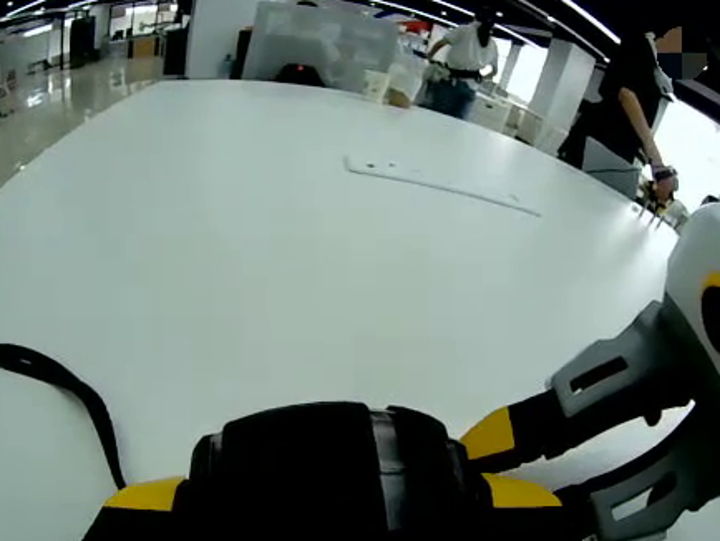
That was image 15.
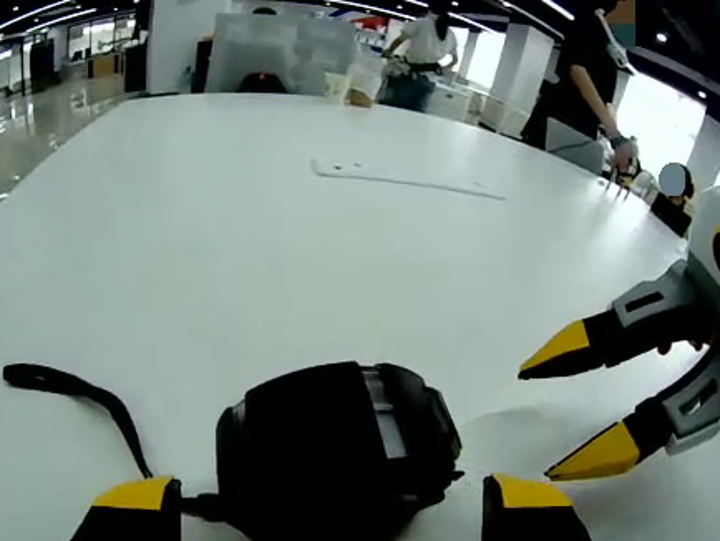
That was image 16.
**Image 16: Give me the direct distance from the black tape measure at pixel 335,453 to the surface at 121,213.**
About 33.5 centimetres, straight-line.

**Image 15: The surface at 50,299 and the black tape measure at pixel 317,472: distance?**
22.8 centimetres

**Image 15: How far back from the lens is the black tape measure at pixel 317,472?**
About 6.7 centimetres.

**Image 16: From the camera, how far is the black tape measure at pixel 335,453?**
Its depth is about 8.5 centimetres.

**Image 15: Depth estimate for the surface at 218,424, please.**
14.6 centimetres from the camera.

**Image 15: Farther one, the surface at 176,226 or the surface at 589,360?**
The surface at 176,226.

